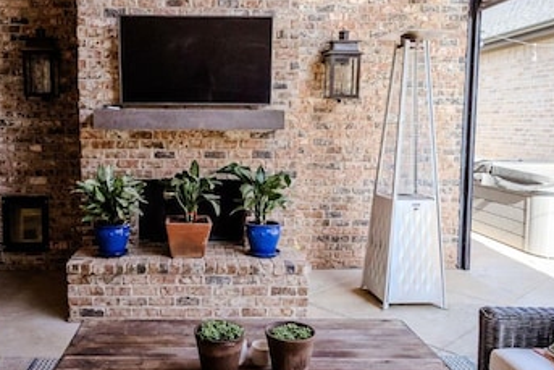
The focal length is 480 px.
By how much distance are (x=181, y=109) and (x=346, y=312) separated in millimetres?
1985

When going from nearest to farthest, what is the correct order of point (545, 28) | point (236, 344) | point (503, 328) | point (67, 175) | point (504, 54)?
point (236, 344) < point (503, 328) < point (67, 175) < point (545, 28) < point (504, 54)

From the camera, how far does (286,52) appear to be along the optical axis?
3.76 m

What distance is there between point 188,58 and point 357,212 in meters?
2.27

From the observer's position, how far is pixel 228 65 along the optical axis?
3650 mm

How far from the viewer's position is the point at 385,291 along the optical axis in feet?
12.7

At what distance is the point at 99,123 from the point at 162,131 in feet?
1.64

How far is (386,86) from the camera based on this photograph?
4.67 meters

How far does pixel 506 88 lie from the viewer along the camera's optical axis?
9169mm

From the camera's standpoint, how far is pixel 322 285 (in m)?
4.34

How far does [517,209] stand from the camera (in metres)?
5.79

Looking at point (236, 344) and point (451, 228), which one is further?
point (451, 228)

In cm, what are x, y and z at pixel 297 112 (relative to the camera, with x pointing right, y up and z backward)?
(16, 63, -411)

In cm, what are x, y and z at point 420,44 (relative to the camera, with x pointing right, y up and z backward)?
(115, 116, -405)

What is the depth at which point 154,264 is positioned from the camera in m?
3.37

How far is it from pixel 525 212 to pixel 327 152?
2485 millimetres

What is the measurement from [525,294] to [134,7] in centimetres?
396

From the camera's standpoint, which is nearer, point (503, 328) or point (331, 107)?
point (503, 328)

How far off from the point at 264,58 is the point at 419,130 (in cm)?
195

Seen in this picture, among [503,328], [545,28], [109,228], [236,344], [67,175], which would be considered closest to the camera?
[236,344]

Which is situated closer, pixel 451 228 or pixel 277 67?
pixel 277 67

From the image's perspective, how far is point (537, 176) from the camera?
18.5 ft

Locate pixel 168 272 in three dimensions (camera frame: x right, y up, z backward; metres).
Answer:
(-0.79, -0.62, -3.38)
